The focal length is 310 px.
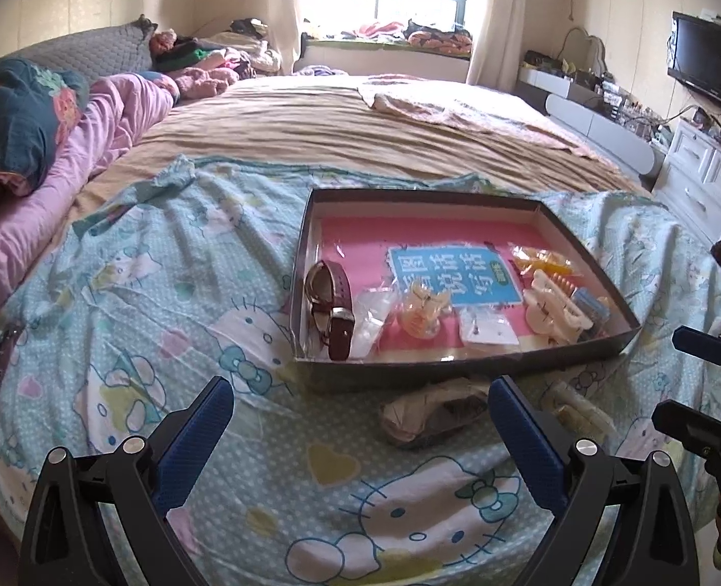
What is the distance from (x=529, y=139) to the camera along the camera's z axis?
0.708m

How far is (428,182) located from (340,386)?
0.359 metres

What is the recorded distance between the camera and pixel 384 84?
3.895 feet

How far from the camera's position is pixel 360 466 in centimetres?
16.5

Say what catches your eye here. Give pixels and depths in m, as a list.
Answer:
- bag (543, 260): 0.288 m
- blue label (454, 278): 0.285 m
- cartoon-cat bedsheet (154, 296): 0.258 m
- bed (359, 127): 0.638 m

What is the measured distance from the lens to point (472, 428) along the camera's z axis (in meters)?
0.187

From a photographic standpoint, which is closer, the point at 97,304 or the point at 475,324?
the point at 475,324

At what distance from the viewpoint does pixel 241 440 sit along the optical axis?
6.70 inches

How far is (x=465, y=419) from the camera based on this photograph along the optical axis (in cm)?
17.4

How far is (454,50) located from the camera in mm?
2047

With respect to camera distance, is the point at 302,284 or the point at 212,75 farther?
the point at 212,75

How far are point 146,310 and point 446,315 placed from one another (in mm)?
270

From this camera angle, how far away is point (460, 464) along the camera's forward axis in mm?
159

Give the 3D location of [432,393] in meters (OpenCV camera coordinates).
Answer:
(0.044, 0.061, 0.181)

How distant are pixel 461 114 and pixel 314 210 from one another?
758 mm

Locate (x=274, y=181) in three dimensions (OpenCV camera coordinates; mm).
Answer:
(-128, -165, 434)

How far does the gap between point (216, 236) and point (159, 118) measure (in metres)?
0.870

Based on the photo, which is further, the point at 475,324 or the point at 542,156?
the point at 542,156
